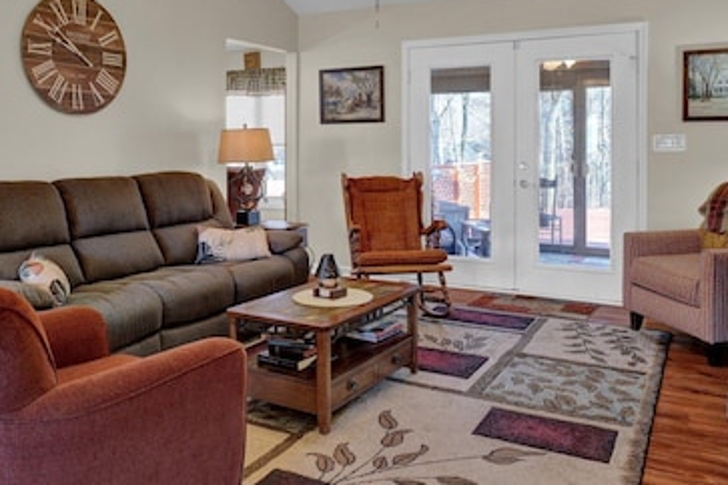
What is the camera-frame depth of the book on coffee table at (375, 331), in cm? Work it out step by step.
Edge pixels: (351, 339), (405, 321)
Real span across the view ≈ 27.5 cm
Apparent span = √((405 − 351)² + (339 − 321)²) = 57 px
Focal length ≈ 680 px
Depth = focal length × real span ÷ apparent span = 680 × 27.5 ÷ 57 = 328.1 cm
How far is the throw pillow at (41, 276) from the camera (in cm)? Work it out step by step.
Edge pixels: (21, 263), (70, 295)
Real span across the view ≈ 26.5 cm
Apparent span = √((70 − 21)² + (295 − 263)²) = 59 px
Depth = focal length × real span ÷ apparent span = 680 × 26.5 ÷ 59 = 305.4 cm
